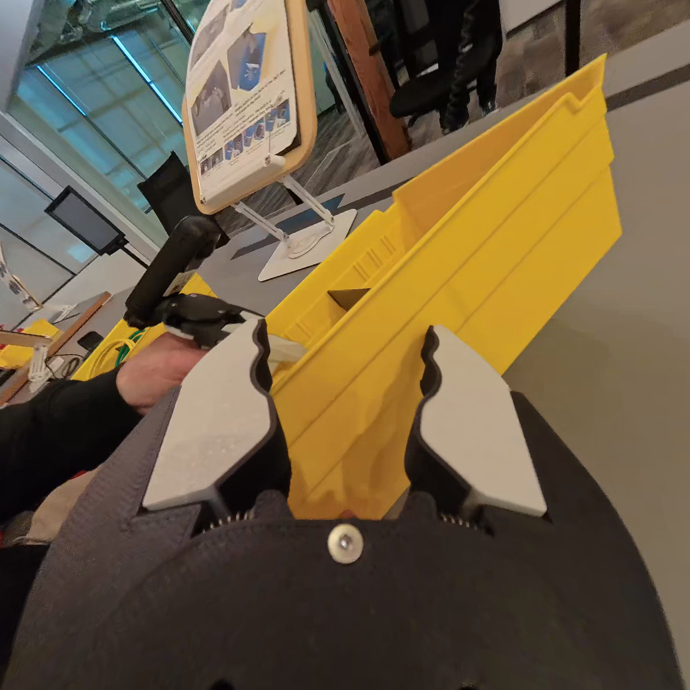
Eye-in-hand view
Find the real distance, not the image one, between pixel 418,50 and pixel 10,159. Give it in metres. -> approx 5.25 m
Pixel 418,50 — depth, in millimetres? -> I'd estimate 1696 mm.
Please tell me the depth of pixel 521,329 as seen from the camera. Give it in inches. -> Pixel 521,329 sits about 7 in away.
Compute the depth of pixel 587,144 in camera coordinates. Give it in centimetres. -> I'd estimate 16 cm.
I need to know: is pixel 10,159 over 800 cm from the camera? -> no
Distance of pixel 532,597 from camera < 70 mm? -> yes
